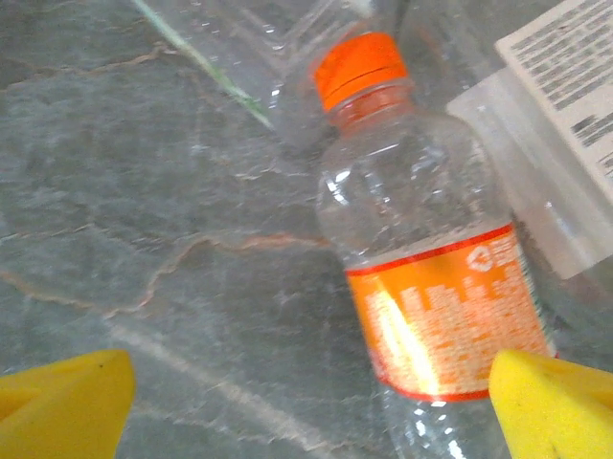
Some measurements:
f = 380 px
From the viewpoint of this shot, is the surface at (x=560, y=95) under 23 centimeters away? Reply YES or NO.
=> YES
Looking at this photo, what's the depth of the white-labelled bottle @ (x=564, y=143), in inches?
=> About 4.2 inches
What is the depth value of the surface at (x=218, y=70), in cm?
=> About 17.3 centimeters
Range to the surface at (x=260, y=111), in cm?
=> About 16.9 centimeters
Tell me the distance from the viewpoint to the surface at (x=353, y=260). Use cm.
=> About 11.3 centimeters
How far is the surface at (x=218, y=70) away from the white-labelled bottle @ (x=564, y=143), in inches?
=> About 5.6 inches
